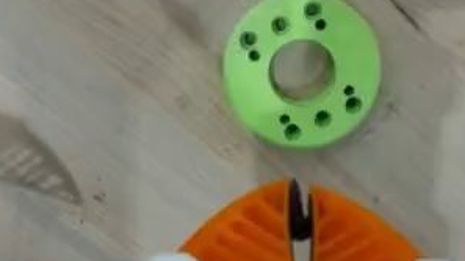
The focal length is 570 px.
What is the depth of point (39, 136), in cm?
35.0
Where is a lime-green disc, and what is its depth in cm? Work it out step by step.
Pixel: (302, 71)
Edge pixels: (223, 69), (379, 69)
Apparent size = 379 - 223 = 156 px
Physical size ~ 8.7 cm
Depth = focal length * physical size / apparent size = 570 * 8.7 / 156 = 31.8 cm
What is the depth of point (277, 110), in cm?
32.5
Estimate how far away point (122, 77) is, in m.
0.338
